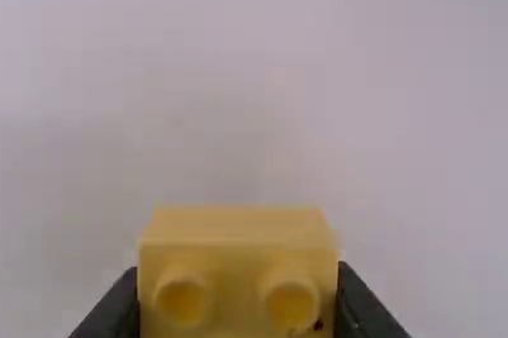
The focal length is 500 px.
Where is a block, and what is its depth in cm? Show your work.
Position in the image: (237, 281)
Edge pixels: (141, 308), (333, 308)
Size in the image = 333 - 141 = 192 px
Real size: about 3.1 cm
Distance from the camera = focal length * real size / size in the image = 500 * 3.1 / 192 = 8.1 cm
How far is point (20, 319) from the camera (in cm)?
15.6
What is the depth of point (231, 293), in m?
0.078
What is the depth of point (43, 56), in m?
0.162
